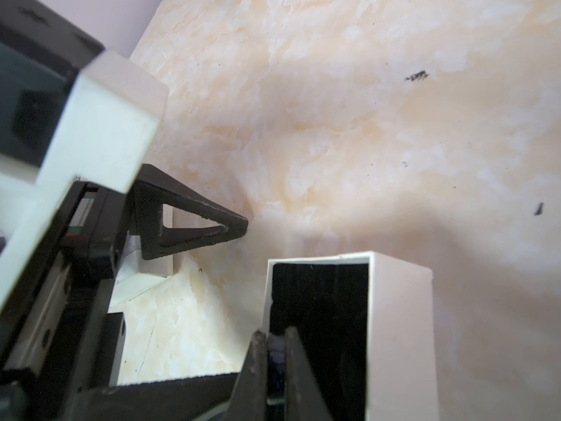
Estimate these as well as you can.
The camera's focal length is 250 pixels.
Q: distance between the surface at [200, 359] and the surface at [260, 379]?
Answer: 13.3 cm.
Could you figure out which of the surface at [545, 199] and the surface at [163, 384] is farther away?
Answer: The surface at [545, 199].
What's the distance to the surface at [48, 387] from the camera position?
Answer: 8.6 cm.
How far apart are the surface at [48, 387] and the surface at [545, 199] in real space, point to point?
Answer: 21.0 cm.
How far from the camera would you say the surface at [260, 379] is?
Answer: 7.1 cm.
